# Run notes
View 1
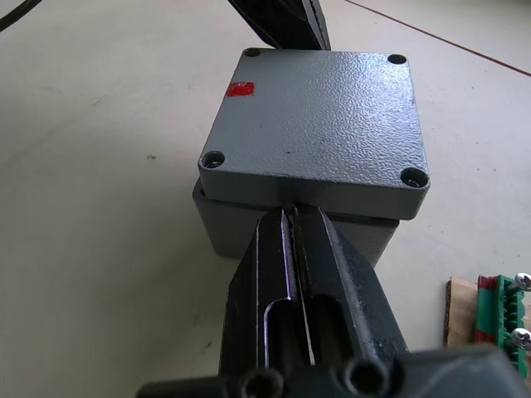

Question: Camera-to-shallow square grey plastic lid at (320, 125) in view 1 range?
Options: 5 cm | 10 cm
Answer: 10 cm

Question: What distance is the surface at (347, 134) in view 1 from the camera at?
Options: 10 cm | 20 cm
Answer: 10 cm

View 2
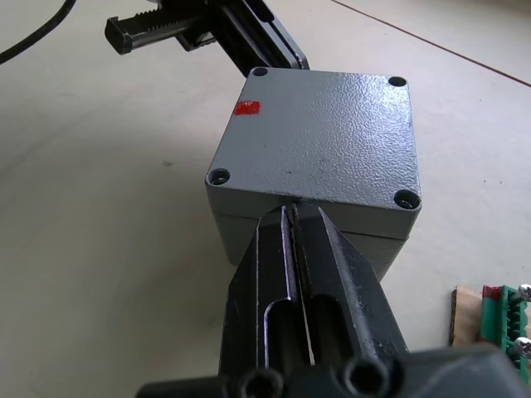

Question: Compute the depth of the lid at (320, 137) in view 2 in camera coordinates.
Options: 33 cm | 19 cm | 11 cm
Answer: 11 cm

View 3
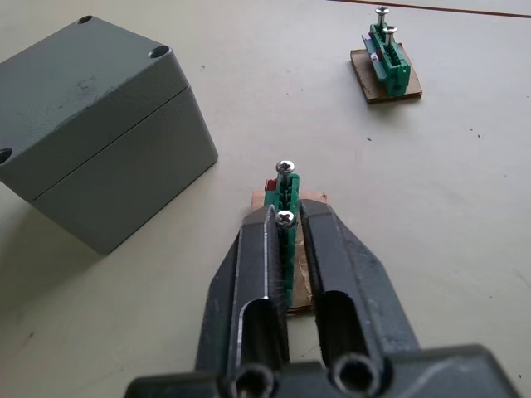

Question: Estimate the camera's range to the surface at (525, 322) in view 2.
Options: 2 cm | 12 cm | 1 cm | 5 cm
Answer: 12 cm

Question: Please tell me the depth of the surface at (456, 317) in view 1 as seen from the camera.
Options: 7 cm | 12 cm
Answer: 12 cm

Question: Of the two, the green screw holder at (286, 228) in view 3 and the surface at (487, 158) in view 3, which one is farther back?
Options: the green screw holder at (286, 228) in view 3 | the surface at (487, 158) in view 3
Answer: the surface at (487, 158) in view 3

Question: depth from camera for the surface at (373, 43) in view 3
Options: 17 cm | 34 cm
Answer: 17 cm

